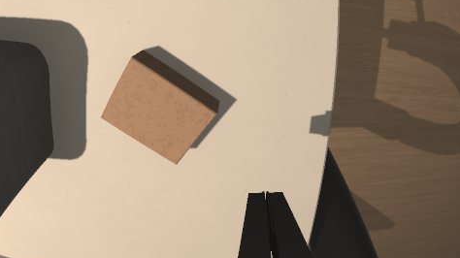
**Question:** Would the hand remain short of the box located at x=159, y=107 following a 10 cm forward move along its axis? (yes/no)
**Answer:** no

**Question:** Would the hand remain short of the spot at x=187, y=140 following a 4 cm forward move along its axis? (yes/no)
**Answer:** yes

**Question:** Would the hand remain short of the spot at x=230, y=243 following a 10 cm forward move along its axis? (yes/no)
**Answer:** no

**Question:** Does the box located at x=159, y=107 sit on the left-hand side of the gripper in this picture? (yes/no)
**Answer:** yes

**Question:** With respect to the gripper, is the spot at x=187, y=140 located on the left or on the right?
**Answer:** Left, judging by the image.

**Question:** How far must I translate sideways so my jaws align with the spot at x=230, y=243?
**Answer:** About 1.7 cm to the left.

